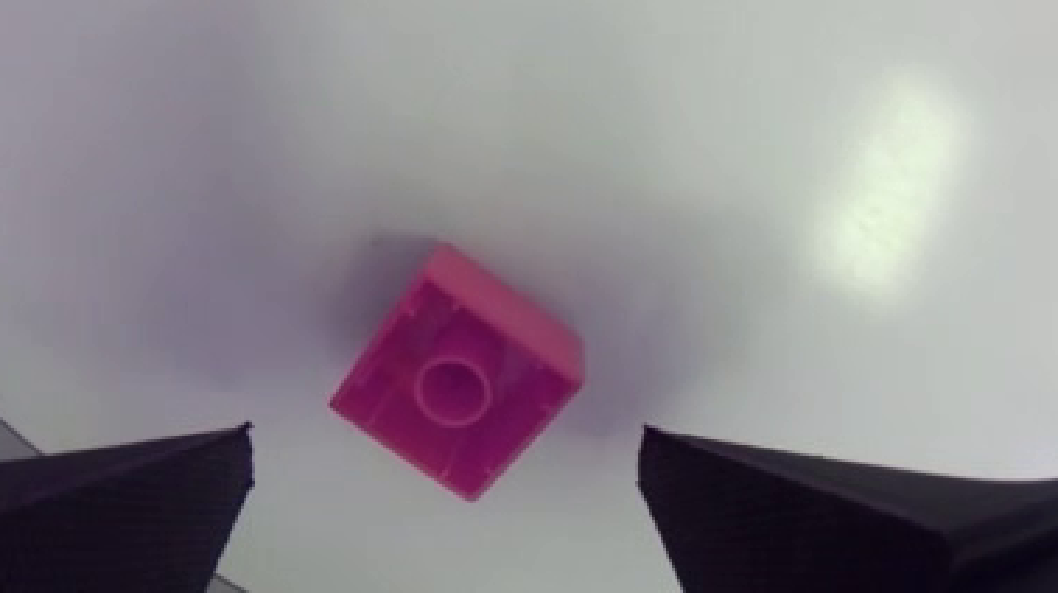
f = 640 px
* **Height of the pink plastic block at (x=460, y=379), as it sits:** 0.021 m
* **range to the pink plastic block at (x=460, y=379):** 0.113 m
